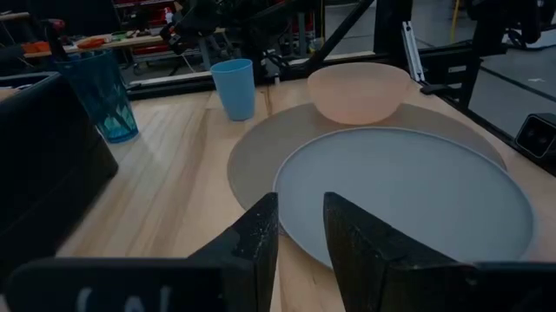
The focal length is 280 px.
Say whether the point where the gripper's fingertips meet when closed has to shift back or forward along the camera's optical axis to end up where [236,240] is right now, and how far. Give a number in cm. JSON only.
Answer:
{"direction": "back", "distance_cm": 4.2}

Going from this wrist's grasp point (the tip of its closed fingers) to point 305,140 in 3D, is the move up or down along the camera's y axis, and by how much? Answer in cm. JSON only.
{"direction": "up", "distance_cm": 4.9}

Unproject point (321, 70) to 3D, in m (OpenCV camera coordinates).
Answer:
(0.077, -0.168, 0.533)

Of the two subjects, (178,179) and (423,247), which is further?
(178,179)

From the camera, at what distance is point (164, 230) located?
32.7 centimetres

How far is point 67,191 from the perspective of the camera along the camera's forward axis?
13.51 inches

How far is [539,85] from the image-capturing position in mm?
2290

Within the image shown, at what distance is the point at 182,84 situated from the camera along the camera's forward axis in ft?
2.441

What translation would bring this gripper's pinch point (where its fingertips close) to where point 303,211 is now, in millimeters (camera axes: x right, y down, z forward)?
(16, 40, 209)

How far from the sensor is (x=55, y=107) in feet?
1.126

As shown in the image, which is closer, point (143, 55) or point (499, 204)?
point (499, 204)

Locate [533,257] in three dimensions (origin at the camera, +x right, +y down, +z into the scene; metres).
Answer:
(0.225, 0.088, 0.247)

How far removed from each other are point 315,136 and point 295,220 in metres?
0.196

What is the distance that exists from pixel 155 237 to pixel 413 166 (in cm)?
32.8

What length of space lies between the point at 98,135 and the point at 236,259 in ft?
1.474

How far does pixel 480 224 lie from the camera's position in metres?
0.272

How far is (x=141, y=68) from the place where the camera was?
3509mm

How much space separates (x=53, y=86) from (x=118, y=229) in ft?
0.645

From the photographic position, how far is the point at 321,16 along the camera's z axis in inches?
140.11

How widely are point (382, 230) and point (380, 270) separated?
1.4 cm

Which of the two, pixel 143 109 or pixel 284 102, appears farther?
pixel 143 109

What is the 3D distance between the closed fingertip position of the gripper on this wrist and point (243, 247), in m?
0.049

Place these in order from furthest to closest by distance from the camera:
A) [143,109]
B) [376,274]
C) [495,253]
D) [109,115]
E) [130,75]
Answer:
[130,75], [143,109], [109,115], [495,253], [376,274]

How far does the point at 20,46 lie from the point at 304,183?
3761 mm

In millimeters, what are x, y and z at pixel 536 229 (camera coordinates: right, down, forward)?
(236, 65, 257)

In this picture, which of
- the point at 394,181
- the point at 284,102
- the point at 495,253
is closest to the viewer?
the point at 495,253

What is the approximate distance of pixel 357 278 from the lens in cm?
7.4
